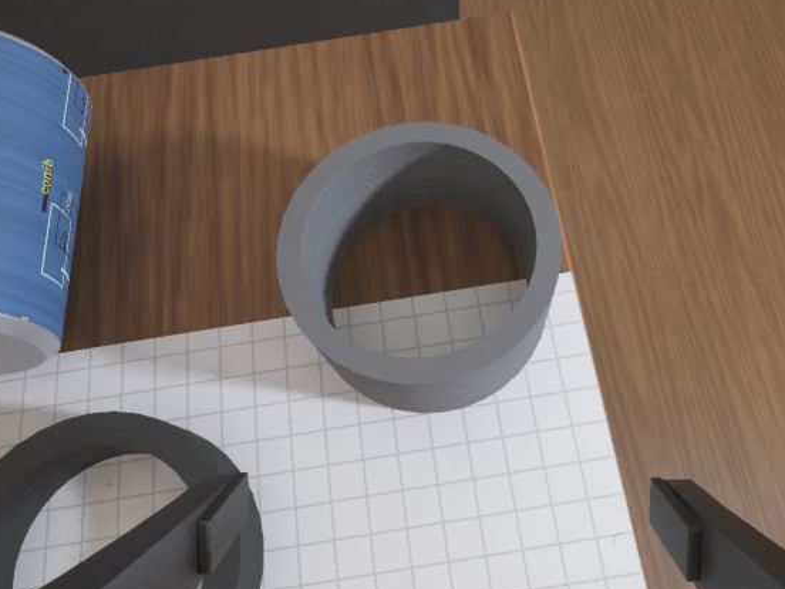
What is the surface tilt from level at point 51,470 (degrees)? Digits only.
90
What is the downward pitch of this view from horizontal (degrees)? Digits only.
69
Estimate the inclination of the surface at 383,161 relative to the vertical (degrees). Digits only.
0
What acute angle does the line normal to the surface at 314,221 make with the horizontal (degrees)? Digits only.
1
